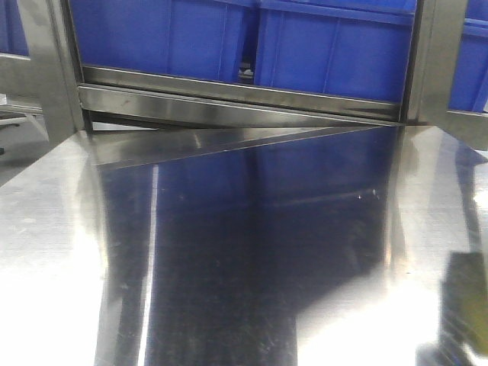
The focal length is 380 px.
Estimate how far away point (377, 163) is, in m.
0.765
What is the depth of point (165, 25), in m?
0.696
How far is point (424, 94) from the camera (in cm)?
63.4
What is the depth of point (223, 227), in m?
0.363
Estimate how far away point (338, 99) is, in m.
0.701
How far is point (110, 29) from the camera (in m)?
0.694
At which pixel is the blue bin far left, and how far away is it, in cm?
(13, 36), 70.5 cm
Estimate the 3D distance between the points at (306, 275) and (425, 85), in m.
0.484
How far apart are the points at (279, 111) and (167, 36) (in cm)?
25.2
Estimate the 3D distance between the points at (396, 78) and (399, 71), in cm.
1.4
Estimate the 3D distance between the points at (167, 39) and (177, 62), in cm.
4.6
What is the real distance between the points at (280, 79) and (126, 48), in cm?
29.8
